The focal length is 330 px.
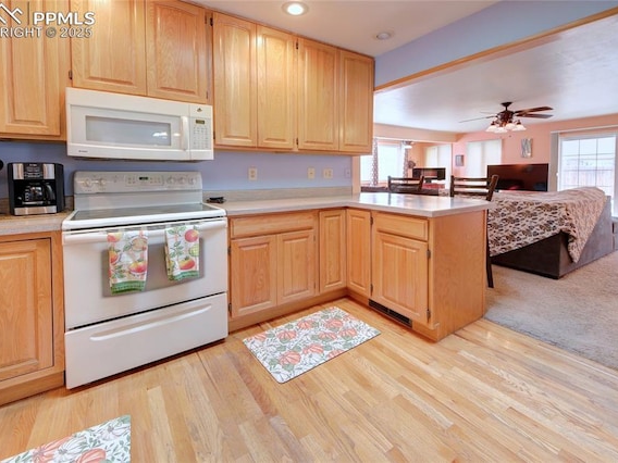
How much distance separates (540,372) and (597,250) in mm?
3345

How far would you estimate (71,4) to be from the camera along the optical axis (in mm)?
1809

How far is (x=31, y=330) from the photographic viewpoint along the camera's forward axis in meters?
1.58

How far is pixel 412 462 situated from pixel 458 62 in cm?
257

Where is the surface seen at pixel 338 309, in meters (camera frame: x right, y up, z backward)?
(0.24, -0.64, -2.69)

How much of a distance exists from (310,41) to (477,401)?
9.21ft

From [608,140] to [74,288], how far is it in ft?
30.6

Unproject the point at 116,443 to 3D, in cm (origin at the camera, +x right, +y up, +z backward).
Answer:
(-79, -87, -135)

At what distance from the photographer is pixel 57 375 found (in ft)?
5.54

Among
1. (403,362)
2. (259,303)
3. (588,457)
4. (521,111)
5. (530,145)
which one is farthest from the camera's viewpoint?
(530,145)

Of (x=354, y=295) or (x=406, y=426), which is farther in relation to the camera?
(x=354, y=295)

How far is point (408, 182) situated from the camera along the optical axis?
460cm

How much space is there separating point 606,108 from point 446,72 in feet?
18.1

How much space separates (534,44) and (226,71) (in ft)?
6.71

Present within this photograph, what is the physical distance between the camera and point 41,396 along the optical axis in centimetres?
165

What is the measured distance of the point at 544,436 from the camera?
1387 mm

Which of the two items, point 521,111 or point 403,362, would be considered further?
point 521,111

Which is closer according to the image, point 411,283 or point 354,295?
point 411,283

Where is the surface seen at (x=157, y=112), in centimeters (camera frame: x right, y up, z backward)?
(-94, 74, -203)

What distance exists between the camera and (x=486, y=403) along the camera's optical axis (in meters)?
1.59

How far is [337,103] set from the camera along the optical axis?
298 centimetres

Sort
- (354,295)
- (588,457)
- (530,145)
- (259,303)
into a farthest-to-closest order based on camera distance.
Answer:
(530,145) > (354,295) > (259,303) > (588,457)

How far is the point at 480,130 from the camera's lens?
893 centimetres
